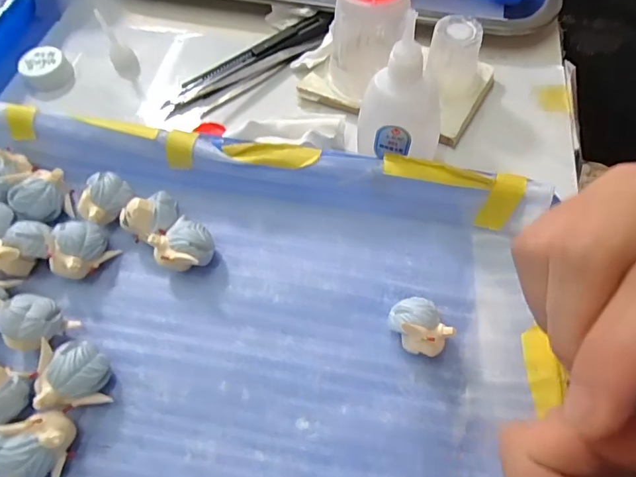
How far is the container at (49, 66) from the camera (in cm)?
30.3
